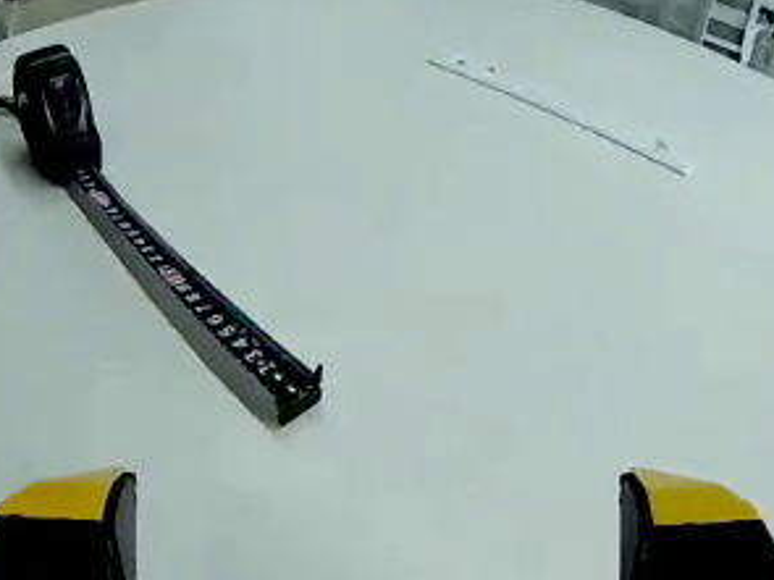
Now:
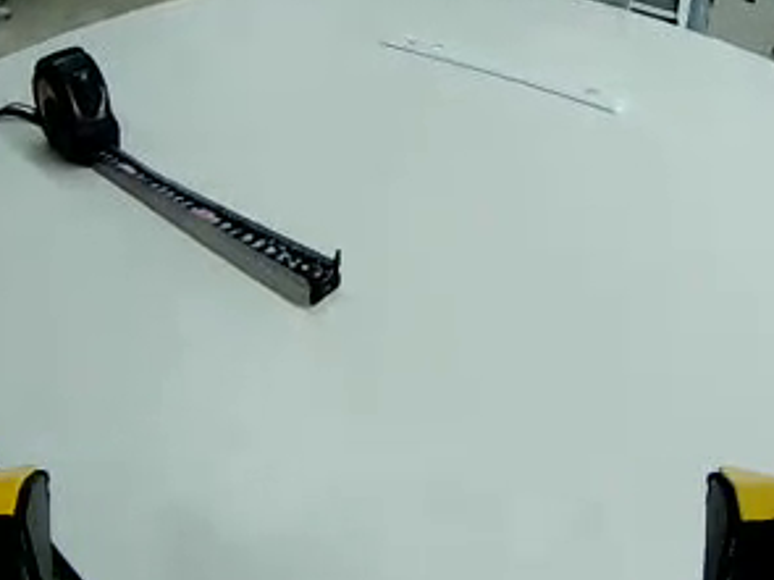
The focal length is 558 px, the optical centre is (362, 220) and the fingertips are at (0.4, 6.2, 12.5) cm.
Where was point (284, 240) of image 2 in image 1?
[259, 332]
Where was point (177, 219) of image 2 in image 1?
[141, 276]
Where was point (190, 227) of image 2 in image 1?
[153, 290]
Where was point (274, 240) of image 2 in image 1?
[246, 329]
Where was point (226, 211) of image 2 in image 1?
[198, 276]
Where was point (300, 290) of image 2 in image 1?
[268, 406]
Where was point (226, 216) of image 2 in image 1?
[197, 283]
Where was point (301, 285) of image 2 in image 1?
[269, 402]
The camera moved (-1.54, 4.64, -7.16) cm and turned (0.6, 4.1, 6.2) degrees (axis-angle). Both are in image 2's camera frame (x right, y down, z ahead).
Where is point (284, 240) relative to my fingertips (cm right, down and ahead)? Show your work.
Same point in image 1: (259, 332)
Lens distortion: small
Without the rotation = (259, 332) rotated by (-0.6, -4.1, -6.2) degrees = (230, 353)
Shift in y = 353 - 240 = 113 px
Pixels from centre = 353 - 220 = 133 px
Depth = (focal length * move down - pixels from centre * move ahead) / shift = (558 * 4.64 - 133 * (-7.16)) / 113 = (2589.12 - (-952.28)) / 113 = 3541.4 / 113 = 31.3 cm
Right of the camera = (x - centre x) * depth / focal length = (284 - 362) * 31.3 / 558 = -4.4 cm
Down from the camera = (y - centre y) * depth / focal length = (240 - 220) * 31.3 / 558 = 1.1 cm
Offset = (right, down, depth) - fingertips = (-4.4, 1.1, 31.3) - (0.4, 6.2, 12.5) = (-4.8, -5.1, 18.8) cm
Between the fingers? no
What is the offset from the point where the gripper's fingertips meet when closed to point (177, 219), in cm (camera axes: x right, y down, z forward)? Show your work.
Same point in image 1: (141, 276)
Lens distortion: small
Without the rotation = (141, 276) rotated by (-0.6, -4.1, -6.2) degrees = (101, 310)
Shift in y = 310 - 219 = 91 px
Pixels from centre = 310 - 220 = 90 px
Depth = (focal length * move down - pixels from centre * move ahead) / shift = (558 * 4.64 - 90 * (-7.16)) / 91 = (2589.12 - (-644.4)) / 91 = 3233.52 / 91 = 35.5 cm
Right of the camera ≈ -12.3 cm
Down from the camera ≈ -0.1 cm
Offset = (right, down, depth) - fingertips = (-12.3, -0.1, 35.5) - (0.4, 6.2, 12.5) = (-12.7, -6.3, 23.0) cm
Between the fingers? no
